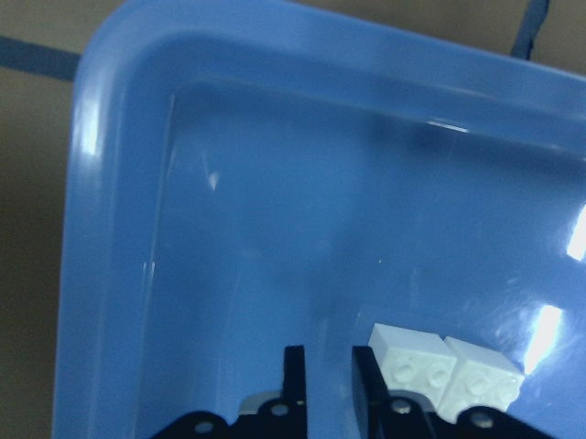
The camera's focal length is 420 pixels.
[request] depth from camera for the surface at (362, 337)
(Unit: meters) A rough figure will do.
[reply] 0.19 meters
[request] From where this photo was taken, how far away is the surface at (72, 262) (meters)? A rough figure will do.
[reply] 0.14 meters
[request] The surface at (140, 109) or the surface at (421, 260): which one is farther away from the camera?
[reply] the surface at (421, 260)
